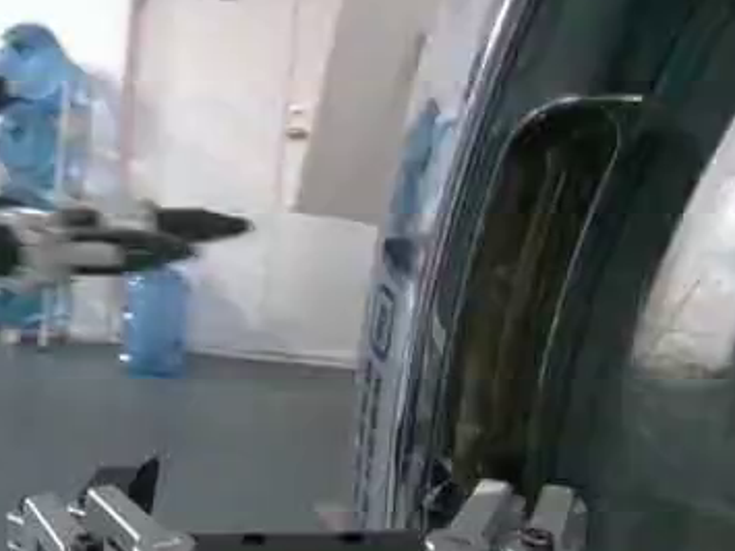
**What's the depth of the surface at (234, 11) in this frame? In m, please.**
3.115 m

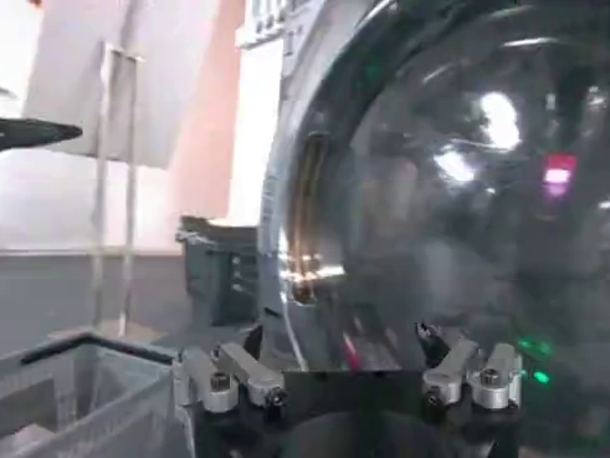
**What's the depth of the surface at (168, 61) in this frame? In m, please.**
1.556 m

